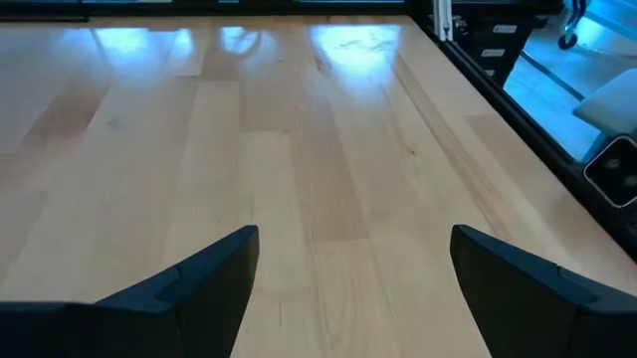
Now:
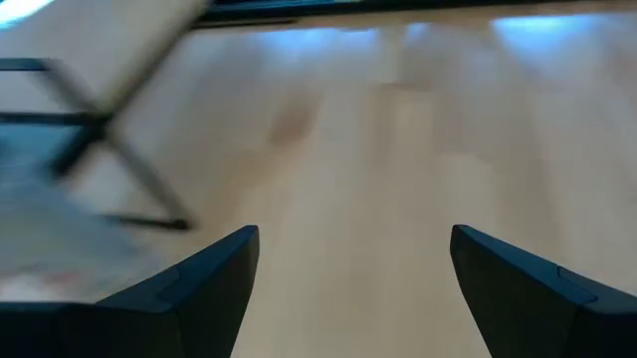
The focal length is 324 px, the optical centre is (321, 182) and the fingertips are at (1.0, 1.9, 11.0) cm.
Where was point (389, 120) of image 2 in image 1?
[189, 108]
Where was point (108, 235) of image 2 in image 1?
out of view
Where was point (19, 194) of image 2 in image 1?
out of view
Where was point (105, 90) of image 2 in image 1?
out of view
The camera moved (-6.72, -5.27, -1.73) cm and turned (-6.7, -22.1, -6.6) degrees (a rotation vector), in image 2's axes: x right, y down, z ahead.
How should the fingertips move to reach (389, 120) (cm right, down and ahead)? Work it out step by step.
Same point in image 1: (189, 108)
Lens distortion: small
Without the rotation = (189, 108) rotated by (6.7, 22.1, 6.6) degrees = (329, 66)
Shift in x = 329 − 389 = -60 px
Pixels from centre = 329 − 321 = 8 px
Depth = (focal length × move right − pixels from centre × move ahead) / shift = (324 × (-6.72) − 8 × (-1.73)) / (-60) = (-2177.28 − (-13.84)) / (-60) = -2163.44 / (-60) = 36.1 cm
Right of the camera = (x − centre x) × depth / focal length = (389 − 321) × 36.1 / 324 = 7.6 cm
Down from the camera = (y − centre y) × depth / focal length = (120 − 182) × 36.1 / 324 = -6.9 cm
Offset = (right, down, depth) − fingertips = (7.6, -6.9, 36.1) − (1.0, 1.9, 11.0) = (6.6, -8.8, 25.1) cm
Is that point where the fingertips would close? no
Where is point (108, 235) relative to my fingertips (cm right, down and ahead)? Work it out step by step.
Same point in image 1: out of view, so can't triangulate
Depth ≈ 23.3 cm
Right of the camera ≈ -15.5 cm
Down from the camera ≈ 3.8 cm
Offset = (right, down, depth) − fingertips = (-15.5, 3.8, 23.3) − (1.0, 1.9, 11.0) = (-16.5, 1.9, 12.3) cm
Is that point where the fingertips would close? no
